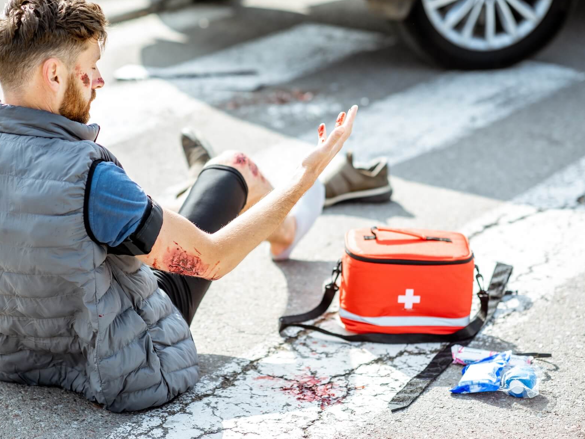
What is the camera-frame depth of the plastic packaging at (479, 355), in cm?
301.4
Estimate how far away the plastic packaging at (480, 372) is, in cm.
285.0
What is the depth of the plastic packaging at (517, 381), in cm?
281.4
